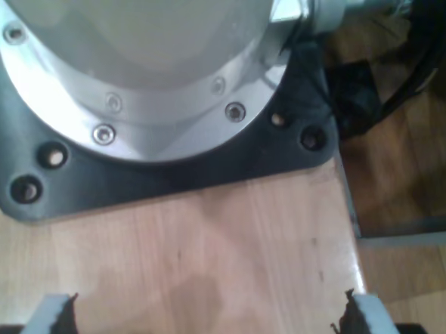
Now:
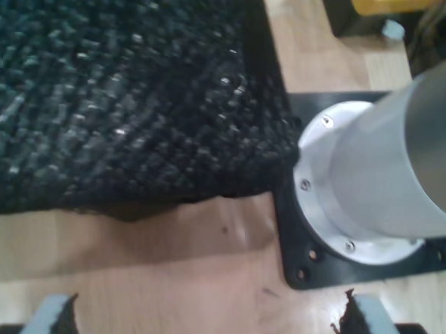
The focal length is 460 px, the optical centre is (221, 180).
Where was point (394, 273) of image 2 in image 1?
[214, 178]
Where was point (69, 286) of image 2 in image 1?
out of view
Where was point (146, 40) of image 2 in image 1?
out of view
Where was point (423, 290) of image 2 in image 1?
[279, 203]
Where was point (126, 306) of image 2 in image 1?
out of view
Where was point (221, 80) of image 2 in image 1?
out of view
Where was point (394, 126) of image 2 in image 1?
out of view
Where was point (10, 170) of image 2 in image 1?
out of view
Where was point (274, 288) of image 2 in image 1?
out of view
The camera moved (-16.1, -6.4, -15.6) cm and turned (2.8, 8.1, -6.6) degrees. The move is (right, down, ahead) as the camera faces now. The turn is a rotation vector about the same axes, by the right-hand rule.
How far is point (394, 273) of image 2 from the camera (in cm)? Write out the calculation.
In image 1: (214, 178)
Lens distortion: small
Without the rotation = (214, 178) rotated by (-2.8, -8.1, 6.6) degrees = (147, 196)
Shift in x = 147 - 394 = -247 px
Pixels from centre = 147 - 221 = -74 px
Depth = (focal length * move right - pixels from centre * move ahead) / shift = (460 * (-16.1) - (-74) * (-15.6)) / (-247) = (-7406 - 1154.4) / (-247) = -8560.4 / (-247) = 34.7 cm
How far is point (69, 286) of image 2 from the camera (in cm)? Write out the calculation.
In image 1: out of view, so can't triangulate
Depth by eye: about 29.1 cm
